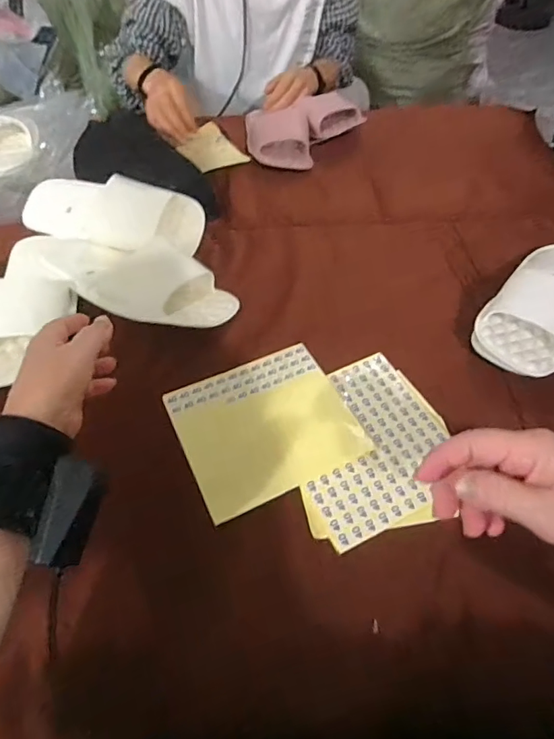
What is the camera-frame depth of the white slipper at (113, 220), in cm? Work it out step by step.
Edge pixels: (27, 197), (205, 229)
True size across the line of sight: about 24.8 cm
Size in pixels = sqrt((205 - 27)^2 + (229 - 197)^2) = 181 px
Focal length: about 480 px
Depth = focal length * true size / size in pixels = 480 * 24.8 / 181 = 65.8 cm
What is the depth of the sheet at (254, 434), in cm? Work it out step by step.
Edge pixels: (189, 467), (341, 397)
True size across the line of sight: about 17.0 cm
Size in pixels = sqrt((341 - 189)^2 + (467 - 397)^2) = 167 px
Depth = focal length * true size / size in pixels = 480 * 17.0 / 167 = 48.9 cm
